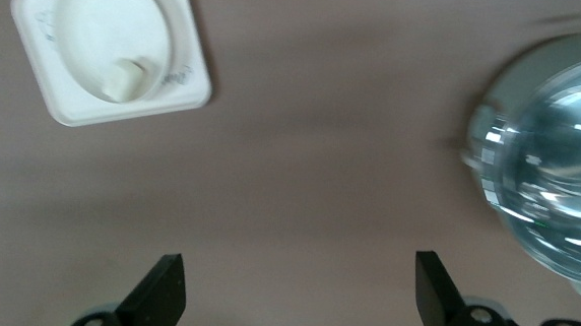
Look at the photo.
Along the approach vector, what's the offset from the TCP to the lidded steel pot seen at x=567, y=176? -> 28.5 cm.
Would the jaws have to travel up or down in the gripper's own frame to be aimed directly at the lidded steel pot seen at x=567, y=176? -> Down.
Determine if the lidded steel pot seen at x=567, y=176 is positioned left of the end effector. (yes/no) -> No.
